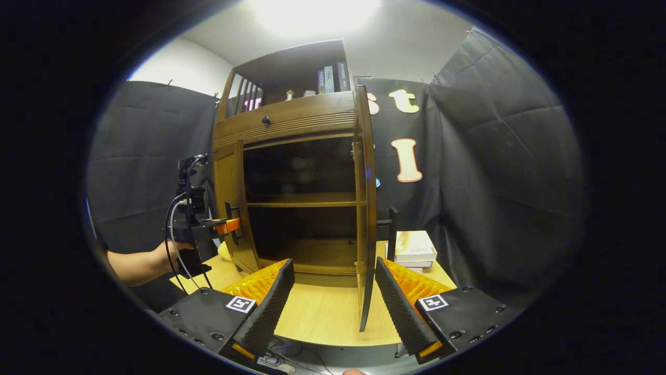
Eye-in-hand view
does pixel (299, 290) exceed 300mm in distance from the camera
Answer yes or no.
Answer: Yes.
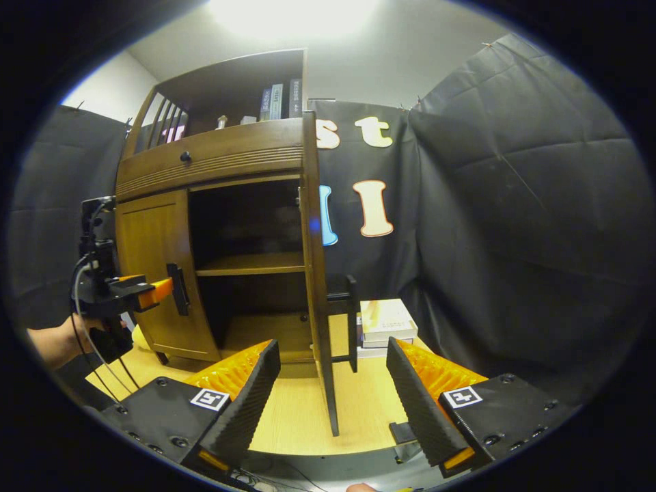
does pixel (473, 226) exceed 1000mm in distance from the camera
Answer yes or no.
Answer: No.
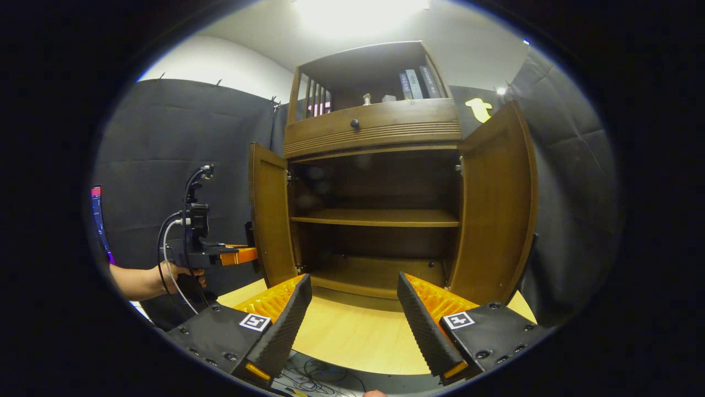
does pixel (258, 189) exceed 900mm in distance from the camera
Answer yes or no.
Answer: No.
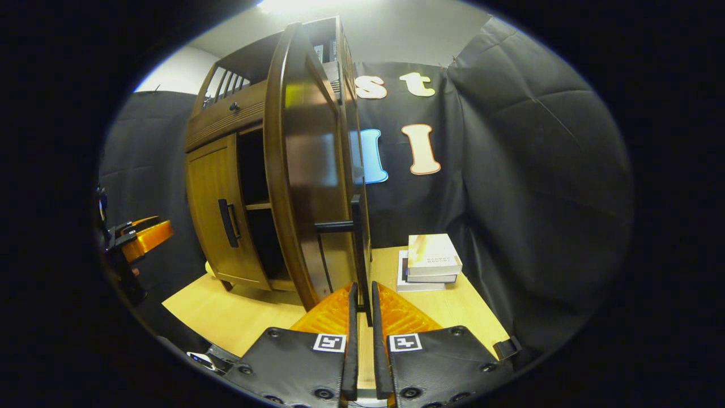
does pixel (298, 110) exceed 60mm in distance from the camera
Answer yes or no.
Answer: Yes.
